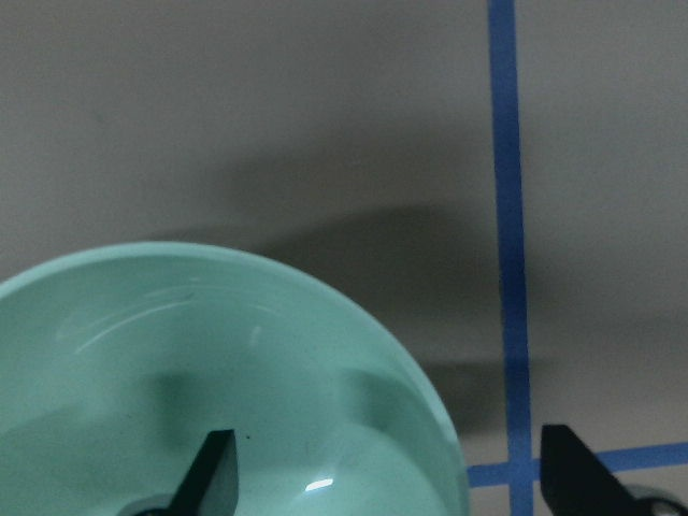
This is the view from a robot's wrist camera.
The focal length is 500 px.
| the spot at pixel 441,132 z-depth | 180 mm |
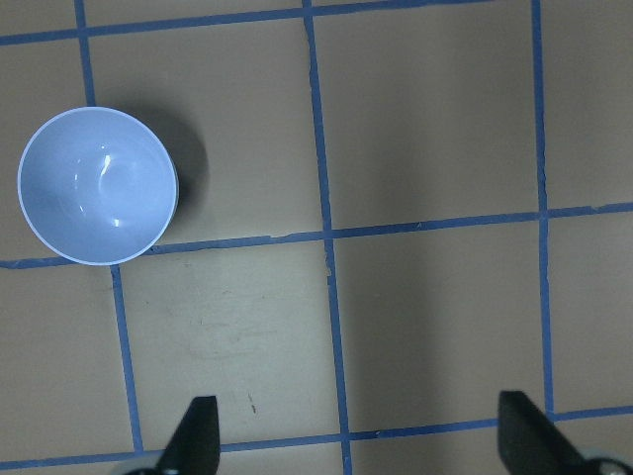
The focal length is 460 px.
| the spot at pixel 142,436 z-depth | 530 mm |
